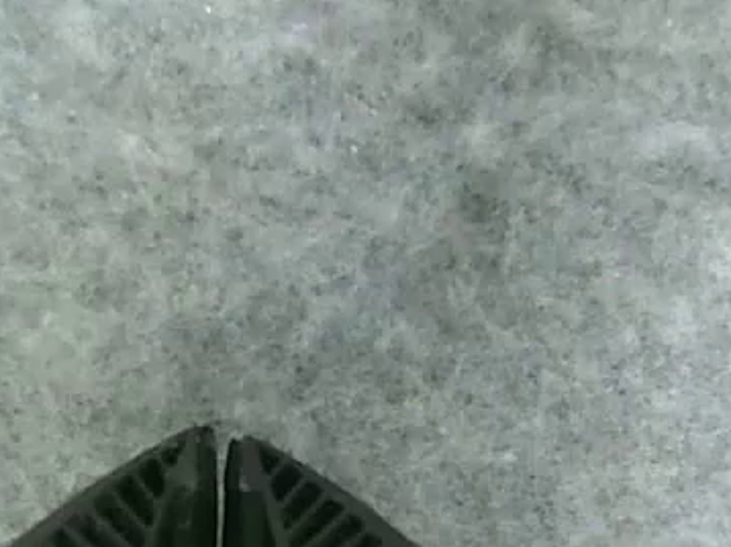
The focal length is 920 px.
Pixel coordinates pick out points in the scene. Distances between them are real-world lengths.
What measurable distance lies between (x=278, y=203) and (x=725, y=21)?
0.261 feet

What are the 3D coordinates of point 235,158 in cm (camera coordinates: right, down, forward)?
(-1.9, -1.7, 13.6)

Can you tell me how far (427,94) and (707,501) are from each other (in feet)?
0.252

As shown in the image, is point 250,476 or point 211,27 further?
point 211,27

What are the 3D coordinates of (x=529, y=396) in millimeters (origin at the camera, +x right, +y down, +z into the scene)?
(25, 19, 142)

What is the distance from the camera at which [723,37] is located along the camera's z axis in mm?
156

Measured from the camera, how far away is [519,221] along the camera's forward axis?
0.145m

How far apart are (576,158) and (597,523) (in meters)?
0.057

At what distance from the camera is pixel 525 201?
0.477 feet

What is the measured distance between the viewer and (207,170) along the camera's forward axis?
5.29 inches

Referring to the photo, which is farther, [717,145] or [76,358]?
[717,145]

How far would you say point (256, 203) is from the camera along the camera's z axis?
13.6 centimetres

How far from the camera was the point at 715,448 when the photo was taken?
149mm

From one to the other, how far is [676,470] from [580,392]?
0.020m

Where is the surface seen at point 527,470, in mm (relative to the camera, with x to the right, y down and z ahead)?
(25, 30, 141)

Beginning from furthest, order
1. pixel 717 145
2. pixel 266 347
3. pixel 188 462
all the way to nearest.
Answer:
pixel 717 145, pixel 266 347, pixel 188 462

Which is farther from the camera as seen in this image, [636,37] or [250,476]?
[636,37]

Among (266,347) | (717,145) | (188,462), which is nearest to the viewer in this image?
(188,462)

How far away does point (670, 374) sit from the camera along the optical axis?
148 millimetres

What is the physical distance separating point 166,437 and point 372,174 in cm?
5.0

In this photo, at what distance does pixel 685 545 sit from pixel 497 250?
0.179ft

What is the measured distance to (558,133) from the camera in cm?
14.8

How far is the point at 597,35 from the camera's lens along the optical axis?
15.1cm
